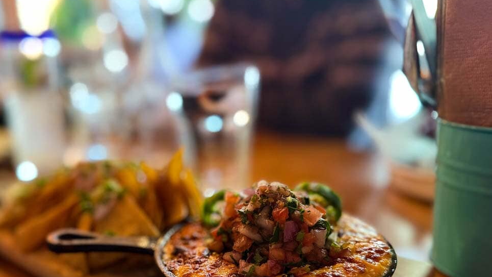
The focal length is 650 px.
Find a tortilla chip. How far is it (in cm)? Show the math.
Location: (126, 220)
Opposite edges: (96, 222), (155, 225)
Apparent size = √((155 − 96)² + (225 − 222)²) = 59 px
Actual size ≈ 4.6 cm
Depth = focal length × actual size / apparent size = 650 × 4.6 / 59 = 50.7 cm
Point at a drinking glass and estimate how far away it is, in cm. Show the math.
Location: (216, 122)
Opposite edges: (214, 67), (219, 187)
Apparent size = √((219 − 214)² + (187 − 67)²) = 120 px
Actual size ≈ 13.2 cm
Depth = focal length × actual size / apparent size = 650 × 13.2 / 120 = 71.5 cm
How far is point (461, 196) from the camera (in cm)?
44.1
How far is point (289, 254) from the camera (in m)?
0.394
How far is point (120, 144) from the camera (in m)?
0.980
